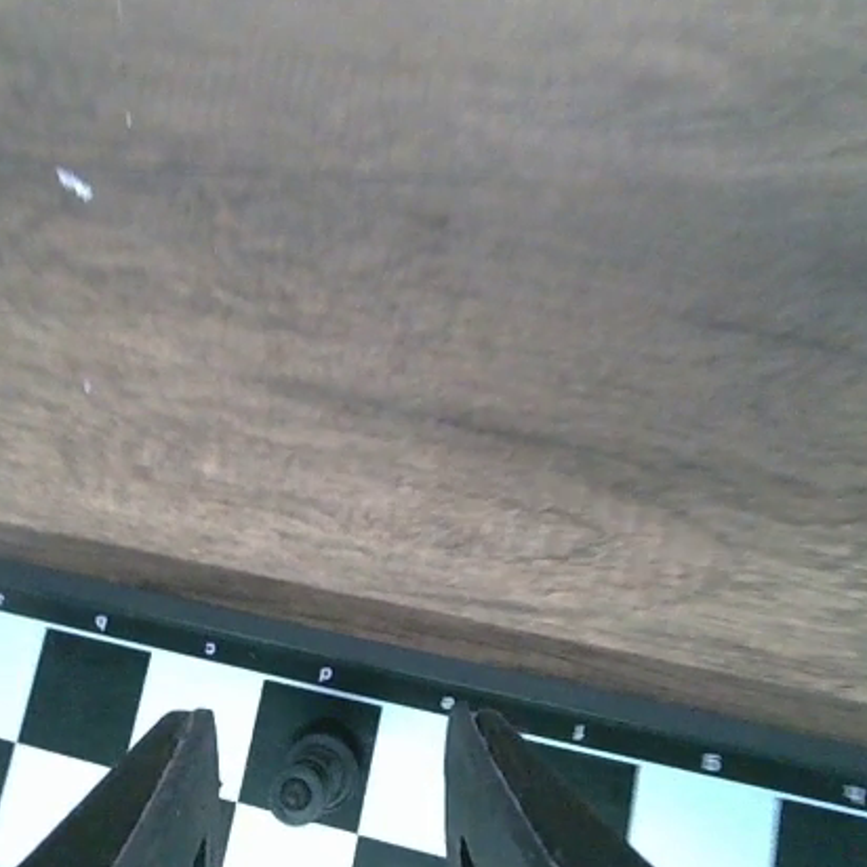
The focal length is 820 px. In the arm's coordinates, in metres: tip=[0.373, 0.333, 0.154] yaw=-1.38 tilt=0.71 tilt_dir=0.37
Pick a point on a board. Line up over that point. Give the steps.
Board: pixel (836, 853)
Going straight down, the gripper lands at: (399, 719)
Gap right in the picture ~ 0.100 m
Gap up in the picture ~ -0.030 m
Picture right, in the arm's axes = (cos(yaw), sin(yaw)) = (cos(-1.38), sin(-1.38)) = (0.190, -0.982)
Picture up, in the arm's axes = (-sin(yaw), cos(yaw)) = (0.982, 0.190)
Move = gap right * picture right + gap up * picture up = 0.100 * (0.190, -0.982) + (-0.030) * (0.982, 0.190) = (-0.010, -0.104) m
Target = tip + move = (0.373, 0.333) + (-0.010, -0.104) = (0.363, 0.229) m
Length of the move = sqrt((-0.010)**2 + (-0.104)**2) = 0.104 m
Lined up already (within 0.02 m)? 0.104 >= 0.02, so no
